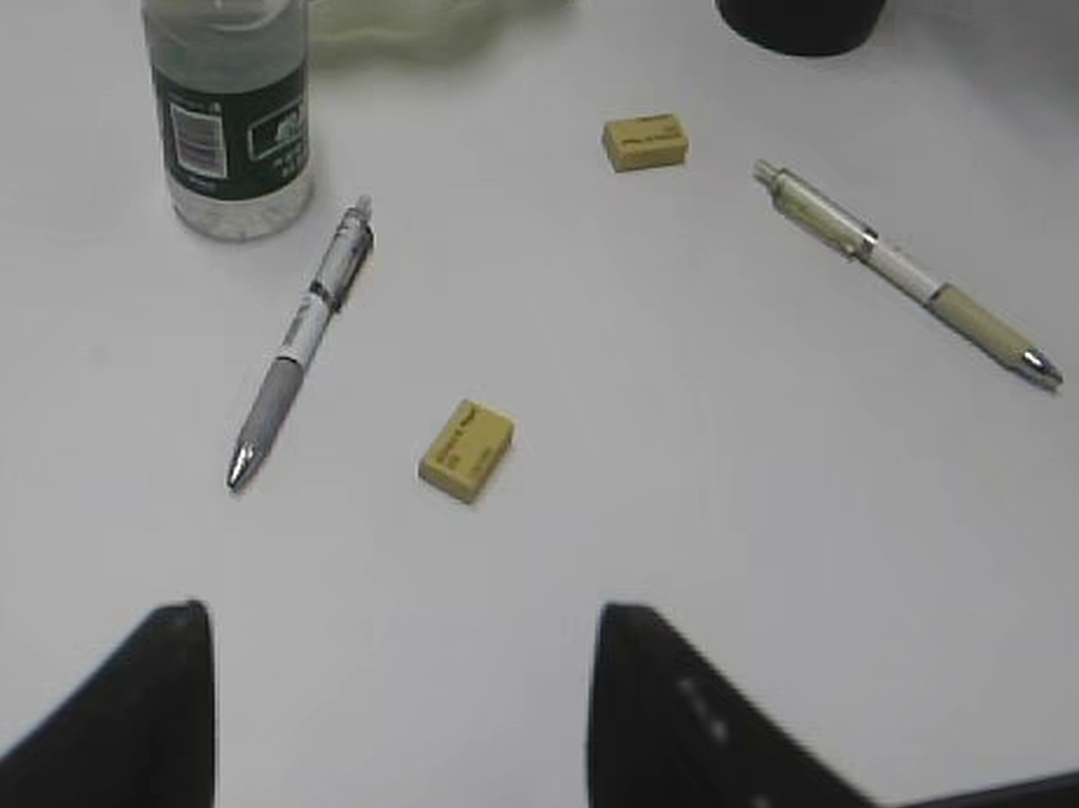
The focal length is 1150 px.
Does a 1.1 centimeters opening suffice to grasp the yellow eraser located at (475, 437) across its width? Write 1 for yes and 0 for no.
0
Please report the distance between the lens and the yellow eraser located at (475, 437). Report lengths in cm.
40.4 centimeters or so.
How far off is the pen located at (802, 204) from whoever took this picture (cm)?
Somewhere near 48.3 centimeters.
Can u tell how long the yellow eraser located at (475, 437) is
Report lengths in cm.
Approximately 3.4 centimeters.
